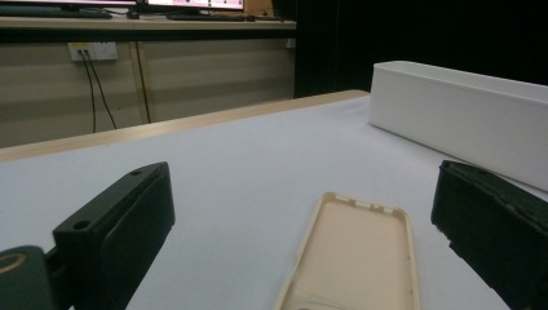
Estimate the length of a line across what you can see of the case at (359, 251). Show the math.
Physical span ≈ 9.3 cm
Edge pixels: (299, 251), (414, 251)
Span in pixels = 414 − 299 = 115 px
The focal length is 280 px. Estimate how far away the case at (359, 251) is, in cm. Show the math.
Depth = focal length × physical span ÷ span in pixels = 280 × 9.3 ÷ 115 = 22.6 cm
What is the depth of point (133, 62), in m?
1.302
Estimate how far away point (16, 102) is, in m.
1.100
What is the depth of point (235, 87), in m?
1.704
